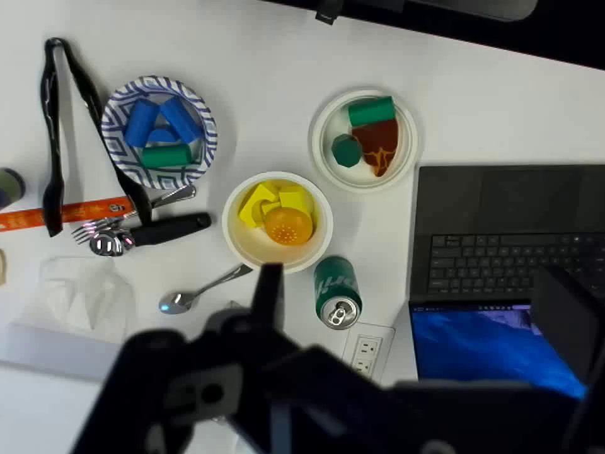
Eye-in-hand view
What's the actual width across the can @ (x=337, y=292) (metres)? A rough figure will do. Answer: 0.06 m.
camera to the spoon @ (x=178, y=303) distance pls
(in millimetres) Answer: 727 mm.
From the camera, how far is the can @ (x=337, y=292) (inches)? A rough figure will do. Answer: 24 in.
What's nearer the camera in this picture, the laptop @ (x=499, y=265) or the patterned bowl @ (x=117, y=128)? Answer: The patterned bowl.
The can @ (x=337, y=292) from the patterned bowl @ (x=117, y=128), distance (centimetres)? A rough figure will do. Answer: 36 cm.
